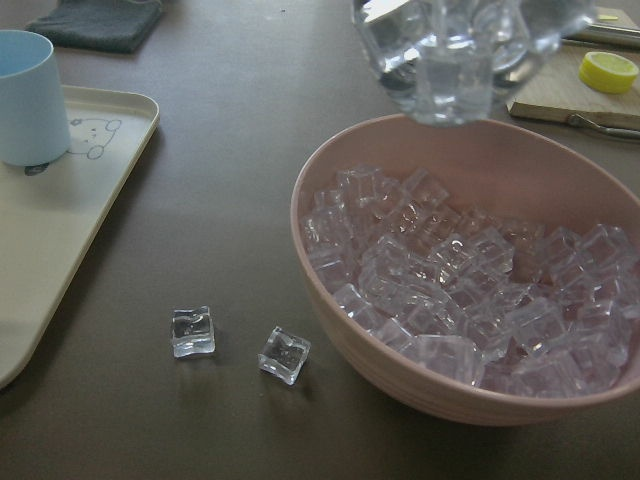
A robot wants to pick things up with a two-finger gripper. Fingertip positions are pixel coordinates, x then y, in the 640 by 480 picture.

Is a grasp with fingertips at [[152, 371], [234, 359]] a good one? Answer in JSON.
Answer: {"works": false, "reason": "slips"}

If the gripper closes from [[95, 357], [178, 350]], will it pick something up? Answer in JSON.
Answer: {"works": false, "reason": "finger_hits_object"}

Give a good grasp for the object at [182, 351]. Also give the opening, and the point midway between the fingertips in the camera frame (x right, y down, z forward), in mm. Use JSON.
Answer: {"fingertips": [[153, 340], [232, 331]], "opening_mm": 46, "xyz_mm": [-77, 56, 281]}

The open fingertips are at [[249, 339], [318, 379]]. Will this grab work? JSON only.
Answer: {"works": true}

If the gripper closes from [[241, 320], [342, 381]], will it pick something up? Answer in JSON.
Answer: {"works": true}

